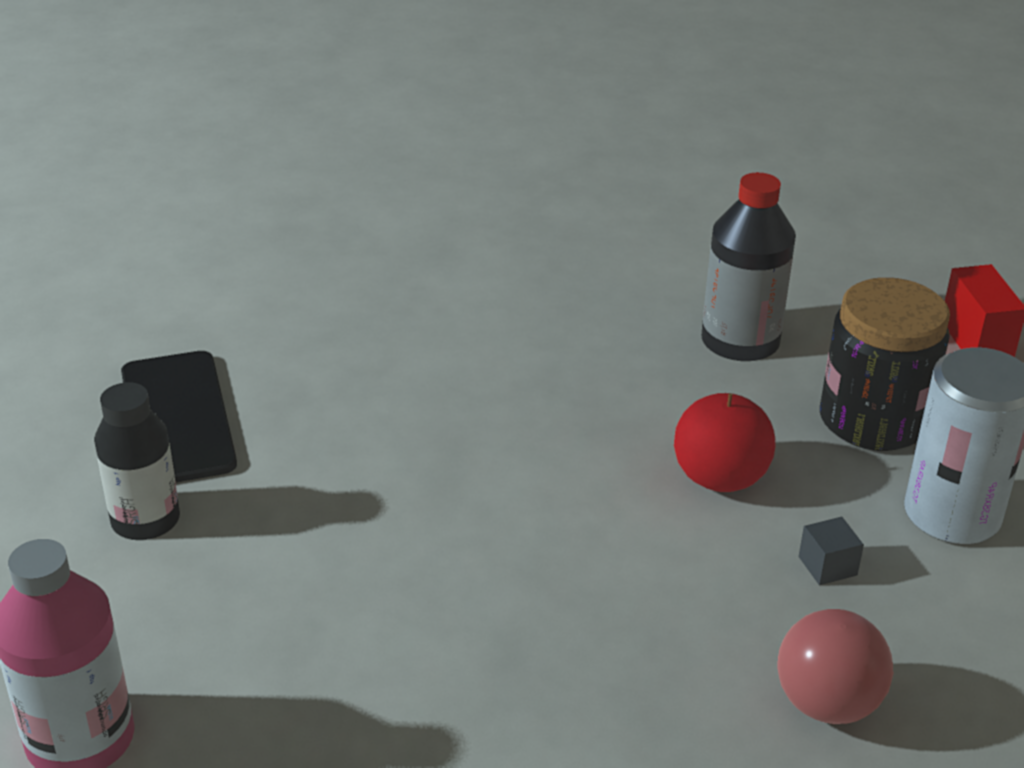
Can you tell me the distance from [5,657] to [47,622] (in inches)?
1.35

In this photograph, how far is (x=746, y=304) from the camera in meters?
1.173

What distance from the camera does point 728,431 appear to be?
1044mm

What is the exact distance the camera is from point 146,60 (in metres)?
1.606

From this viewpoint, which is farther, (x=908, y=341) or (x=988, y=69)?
(x=988, y=69)

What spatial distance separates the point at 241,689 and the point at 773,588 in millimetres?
346

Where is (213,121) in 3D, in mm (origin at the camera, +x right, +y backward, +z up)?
(-289, -1504, 255)

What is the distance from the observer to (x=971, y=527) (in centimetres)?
103.1

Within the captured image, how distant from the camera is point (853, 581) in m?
1.016

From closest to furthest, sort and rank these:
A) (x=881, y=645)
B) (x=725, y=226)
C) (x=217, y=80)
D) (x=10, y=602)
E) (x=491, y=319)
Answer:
(x=10, y=602)
(x=881, y=645)
(x=725, y=226)
(x=491, y=319)
(x=217, y=80)

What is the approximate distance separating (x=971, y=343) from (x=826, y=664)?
1.356ft

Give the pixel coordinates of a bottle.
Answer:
(135,464)

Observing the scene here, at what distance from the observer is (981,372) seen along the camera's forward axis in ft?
3.265

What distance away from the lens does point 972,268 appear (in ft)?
4.011

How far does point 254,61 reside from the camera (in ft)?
5.275

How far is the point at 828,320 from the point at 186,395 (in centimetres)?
51.1

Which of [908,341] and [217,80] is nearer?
[908,341]

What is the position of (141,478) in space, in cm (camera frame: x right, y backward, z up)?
(-24.0, -100.6, -6.1)
